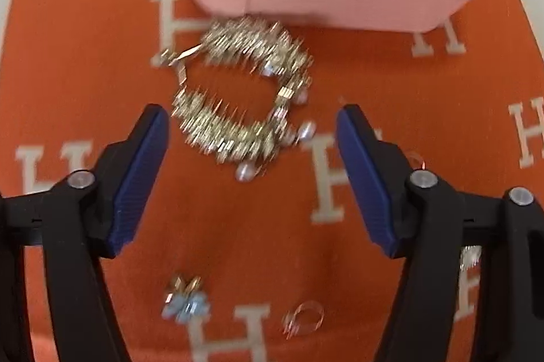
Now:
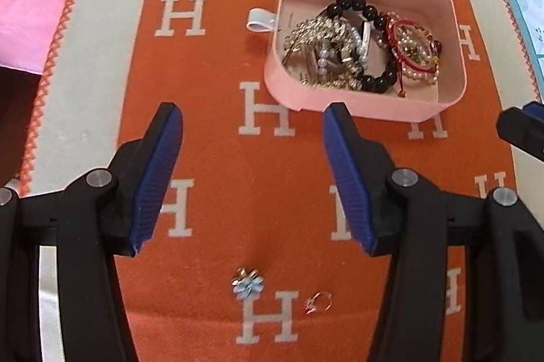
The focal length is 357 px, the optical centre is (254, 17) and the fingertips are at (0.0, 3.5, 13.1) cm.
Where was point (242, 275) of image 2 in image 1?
[178, 288]
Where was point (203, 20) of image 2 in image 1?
out of view
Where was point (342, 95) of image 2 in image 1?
out of view
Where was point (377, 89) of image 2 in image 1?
out of view
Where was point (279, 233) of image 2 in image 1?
[230, 218]
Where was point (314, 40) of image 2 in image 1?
out of view
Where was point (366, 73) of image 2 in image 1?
out of view
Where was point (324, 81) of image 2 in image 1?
out of view
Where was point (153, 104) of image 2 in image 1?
[38, 37]
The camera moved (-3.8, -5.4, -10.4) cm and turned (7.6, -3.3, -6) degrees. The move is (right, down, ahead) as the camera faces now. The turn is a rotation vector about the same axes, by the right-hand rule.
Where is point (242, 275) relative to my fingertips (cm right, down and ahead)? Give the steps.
Match in image 1: (178, 288)
Lens distortion: too large to triangulate
Depth: about 23.4 cm
Right of the camera: about -1.0 cm
Down from the camera: about 21.1 cm
Offset = (right, down, depth) - fingertips = (-1.0, 21.1, 23.4) - (0.0, 3.5, 13.1) = (-1.0, 17.6, 10.3) cm
Would the fingertips close on that exact spot? no
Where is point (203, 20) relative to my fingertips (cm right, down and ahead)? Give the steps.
Match in image 1: out of view, so can't triangulate
Depth: about 36.5 cm
Right of the camera = (x - centre x) * depth / focal length = (203 - 254) * 36.5 / 357 = -5.2 cm
Down from the camera = (y - centre y) * depth / focal length = (20 - 17) * 36.5 / 357 = 0.3 cm
Offset = (right, down, depth) - fingertips = (-5.2, 0.3, 36.5) - (0.0, 3.5, 13.1) = (-5.2, -3.2, 23.4) cm
Would the fingertips close on that exact spot? no
